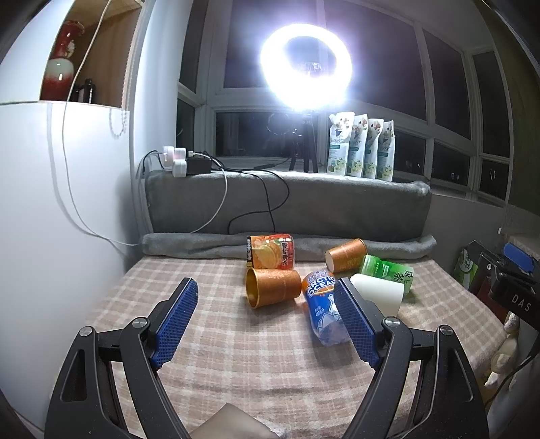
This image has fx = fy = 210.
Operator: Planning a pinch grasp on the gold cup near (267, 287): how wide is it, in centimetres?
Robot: about 6 cm
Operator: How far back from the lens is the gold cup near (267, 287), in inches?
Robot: about 12 in
